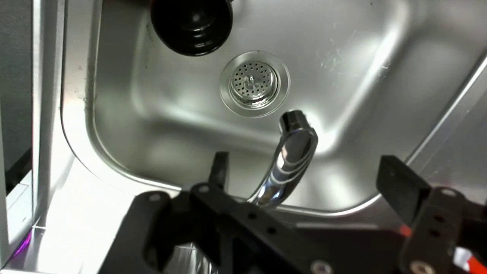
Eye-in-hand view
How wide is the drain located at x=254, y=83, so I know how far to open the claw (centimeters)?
11.9 centimeters

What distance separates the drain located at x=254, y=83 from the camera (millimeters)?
484 millimeters

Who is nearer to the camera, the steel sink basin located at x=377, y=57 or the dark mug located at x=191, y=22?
the dark mug

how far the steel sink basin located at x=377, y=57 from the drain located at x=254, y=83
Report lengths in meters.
0.214 meters

